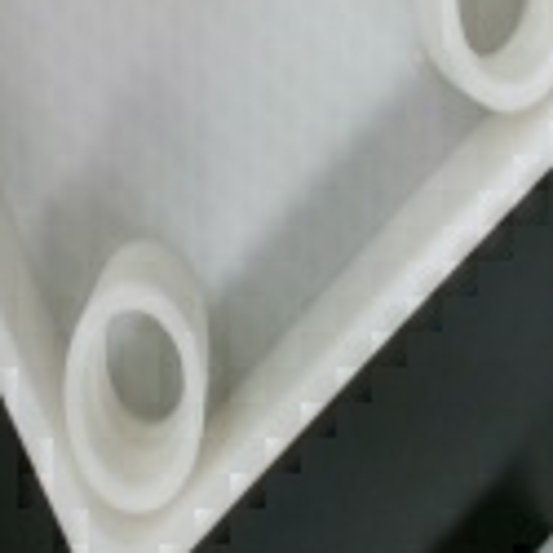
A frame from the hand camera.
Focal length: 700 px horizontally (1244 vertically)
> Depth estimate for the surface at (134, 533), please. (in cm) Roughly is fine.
Approximately 17 centimeters
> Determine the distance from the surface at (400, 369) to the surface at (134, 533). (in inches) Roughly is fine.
Approximately 3 inches
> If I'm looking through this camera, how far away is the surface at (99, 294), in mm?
Approximately 167 millimeters
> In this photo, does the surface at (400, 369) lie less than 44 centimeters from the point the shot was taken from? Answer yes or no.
Yes
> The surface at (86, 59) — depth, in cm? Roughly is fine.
Approximately 18 centimeters
